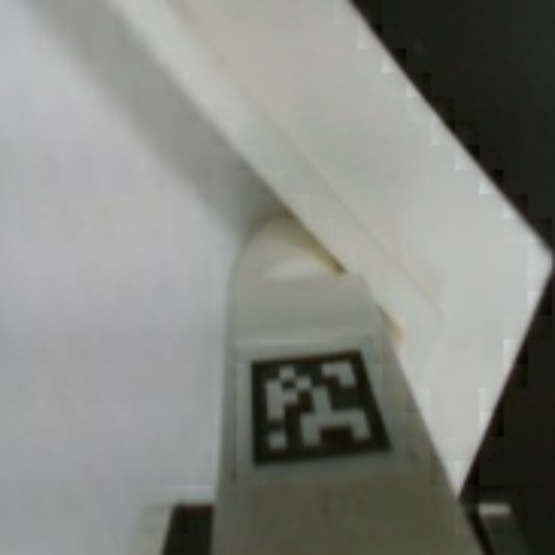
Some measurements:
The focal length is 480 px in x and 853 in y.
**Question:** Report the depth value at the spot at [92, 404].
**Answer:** ~139 mm

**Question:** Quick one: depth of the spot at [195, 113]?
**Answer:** ~127 mm

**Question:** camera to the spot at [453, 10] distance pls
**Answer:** ~130 mm

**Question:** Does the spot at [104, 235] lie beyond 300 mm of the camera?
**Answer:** no

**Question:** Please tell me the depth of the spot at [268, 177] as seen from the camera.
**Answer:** ~106 mm

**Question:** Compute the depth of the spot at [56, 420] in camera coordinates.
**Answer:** ~139 mm

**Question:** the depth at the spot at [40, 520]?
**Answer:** ~144 mm

